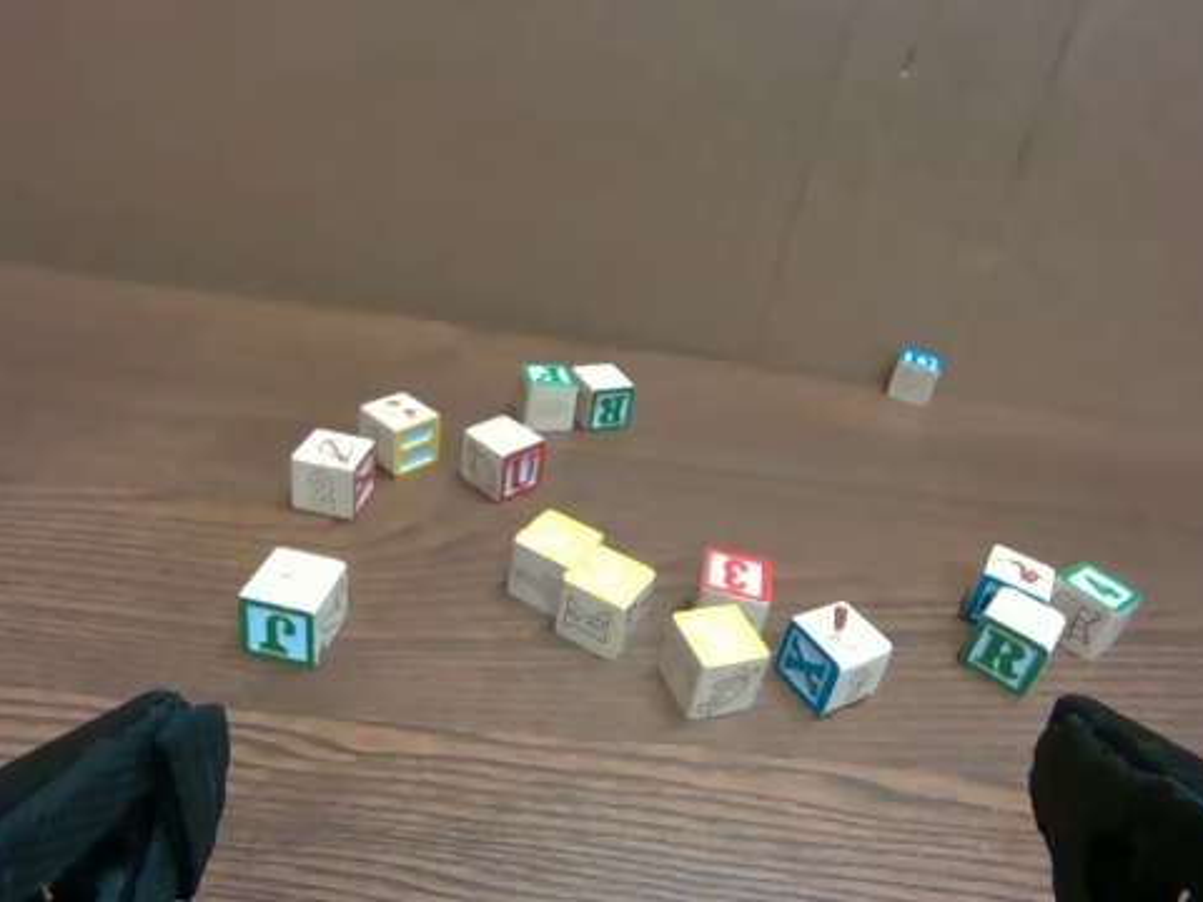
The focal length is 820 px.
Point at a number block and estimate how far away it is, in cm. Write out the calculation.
Location: (291, 597)
Edges: (281, 659), (304, 553)
Size in pixels = √((304 − 281)² + (659 − 553)²) = 108 px
Physical size ≈ 4.0 cm
Distance = focal length × physical size ÷ size in pixels = 820 × 4.0 ÷ 108 = 30.4 cm
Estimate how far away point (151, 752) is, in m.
0.08
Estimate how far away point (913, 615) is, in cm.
39.7
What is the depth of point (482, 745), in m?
0.29
